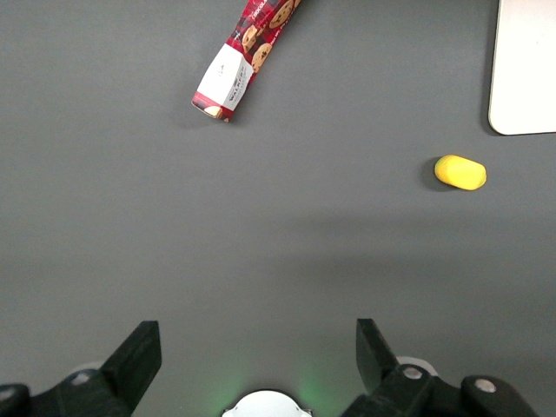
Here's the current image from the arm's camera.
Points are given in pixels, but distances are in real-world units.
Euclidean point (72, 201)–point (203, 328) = 12.8 inches.
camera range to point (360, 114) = 21.3 inches.
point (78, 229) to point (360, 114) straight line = 20.5 inches.
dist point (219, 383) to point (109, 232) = 14.4 inches.
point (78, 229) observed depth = 23.2 inches.
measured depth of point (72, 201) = 22.7 inches.
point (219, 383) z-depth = 26.4 inches.
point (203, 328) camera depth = 25.2 inches.
